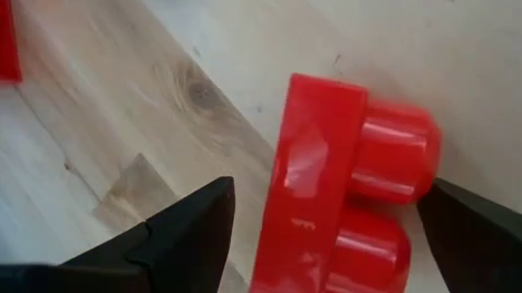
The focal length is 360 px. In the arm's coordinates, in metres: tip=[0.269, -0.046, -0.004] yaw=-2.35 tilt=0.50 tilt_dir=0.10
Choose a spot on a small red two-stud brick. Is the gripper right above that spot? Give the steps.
Small red two-stud brick: at (338, 211)
Spot straight below the gripper: (333, 194)
Offset right in the image ≈ 0.008 m
Offset up in the image ≈ 0.001 m
Image right, in the arm's axes = (cos(yaw), sin(yaw)) = (cos(-2.35), sin(-2.35)) = (-0.703, -0.711)
Image up, in the arm's axes = (-sin(yaw), cos(yaw)) = (0.711, -0.703)
Move = offset right * image right + offset up * image up = 0.008 * (-0.703, -0.711) + 0.001 * (0.711, -0.703) = (-0.005, -0.006) m
New position = tip + move = (0.269, -0.046) + (-0.005, -0.006) = (0.264, -0.052) m
Distance to move = sqrt((-0.005)^2 + (-0.006)^2) = 0.008 m
Lined up (within 0.02 m)? 0.008 < 0.02, so yes
